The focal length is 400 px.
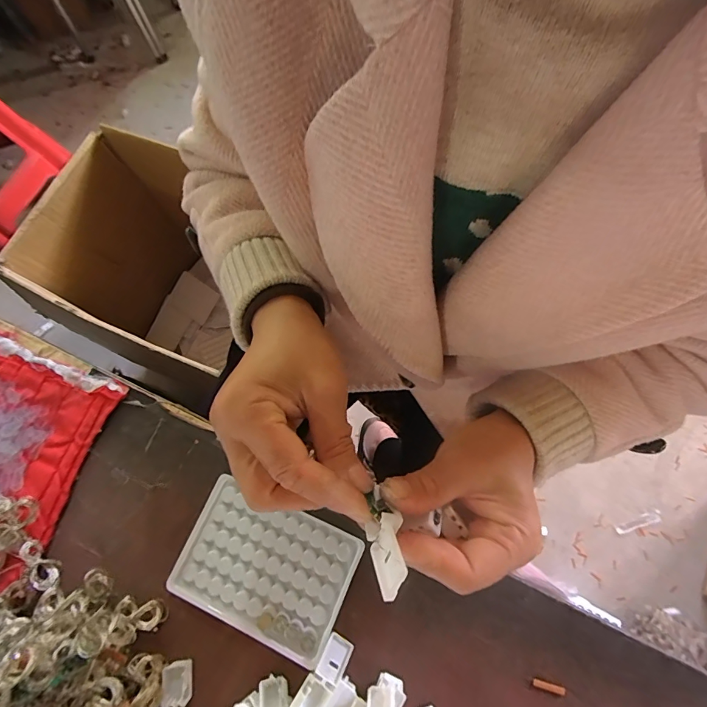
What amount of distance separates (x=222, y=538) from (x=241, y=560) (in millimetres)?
23

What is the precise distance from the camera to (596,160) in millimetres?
160

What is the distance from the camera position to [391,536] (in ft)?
0.61

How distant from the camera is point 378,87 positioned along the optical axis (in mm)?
165

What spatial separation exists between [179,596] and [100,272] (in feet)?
2.52

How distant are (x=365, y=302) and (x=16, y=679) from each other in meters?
0.31

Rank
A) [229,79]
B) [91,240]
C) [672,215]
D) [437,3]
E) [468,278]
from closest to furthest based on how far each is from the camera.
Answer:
[437,3]
[672,215]
[229,79]
[468,278]
[91,240]

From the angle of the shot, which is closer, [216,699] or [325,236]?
[325,236]

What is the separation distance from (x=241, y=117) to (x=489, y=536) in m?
0.25

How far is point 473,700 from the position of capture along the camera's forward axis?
0.932ft

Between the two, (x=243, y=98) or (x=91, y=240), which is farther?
(x=91, y=240)

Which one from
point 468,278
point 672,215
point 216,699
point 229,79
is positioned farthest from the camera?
point 216,699

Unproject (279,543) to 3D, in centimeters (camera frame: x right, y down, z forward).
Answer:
(-5.9, 15.1, 32.0)

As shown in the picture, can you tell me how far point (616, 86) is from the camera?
0.15 meters

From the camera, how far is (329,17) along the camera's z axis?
0.19m

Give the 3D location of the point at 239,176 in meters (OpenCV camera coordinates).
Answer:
(-0.087, -0.135, 0.308)

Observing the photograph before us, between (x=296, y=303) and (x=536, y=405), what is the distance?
169 mm

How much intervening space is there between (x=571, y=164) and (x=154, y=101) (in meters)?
1.64

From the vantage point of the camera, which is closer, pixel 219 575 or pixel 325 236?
pixel 325 236

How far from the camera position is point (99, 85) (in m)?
1.44

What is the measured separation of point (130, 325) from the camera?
38.96 inches

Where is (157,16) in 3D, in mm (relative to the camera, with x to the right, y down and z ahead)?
(-673, -1155, 1384)

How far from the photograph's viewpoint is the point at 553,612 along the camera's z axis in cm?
30.2
